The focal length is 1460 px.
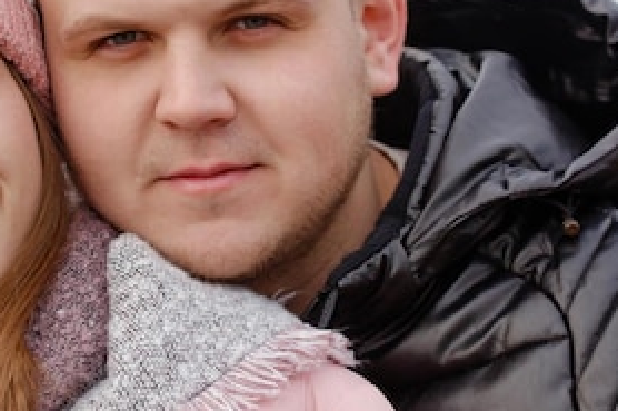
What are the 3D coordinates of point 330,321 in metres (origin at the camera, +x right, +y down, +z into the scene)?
(0.04, 0.21, 2.65)

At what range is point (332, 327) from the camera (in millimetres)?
2655

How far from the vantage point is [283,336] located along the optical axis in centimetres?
234

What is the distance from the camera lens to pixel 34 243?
246 centimetres

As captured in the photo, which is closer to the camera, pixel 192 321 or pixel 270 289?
pixel 192 321

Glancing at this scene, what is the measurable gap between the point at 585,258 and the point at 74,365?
3.03 feet

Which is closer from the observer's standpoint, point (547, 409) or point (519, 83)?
point (547, 409)

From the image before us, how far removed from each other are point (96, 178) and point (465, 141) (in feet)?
2.27

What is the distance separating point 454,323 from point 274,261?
34 cm

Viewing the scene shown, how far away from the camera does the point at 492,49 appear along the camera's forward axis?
325cm

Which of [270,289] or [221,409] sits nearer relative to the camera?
[221,409]

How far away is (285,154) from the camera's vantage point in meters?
2.64

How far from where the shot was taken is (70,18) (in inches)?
101

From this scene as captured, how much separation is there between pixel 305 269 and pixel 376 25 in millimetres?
520

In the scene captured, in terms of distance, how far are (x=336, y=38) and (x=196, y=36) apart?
0.31 meters

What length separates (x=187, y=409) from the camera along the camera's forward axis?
2.20 meters

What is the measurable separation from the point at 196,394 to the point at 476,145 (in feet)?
2.68

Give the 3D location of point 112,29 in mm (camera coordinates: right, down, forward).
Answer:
(-344, -308, 2546)

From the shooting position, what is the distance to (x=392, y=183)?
10.0 feet

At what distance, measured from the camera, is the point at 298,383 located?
2.33m

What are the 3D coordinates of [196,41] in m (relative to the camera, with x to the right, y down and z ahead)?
(-0.19, -0.28, 2.52)
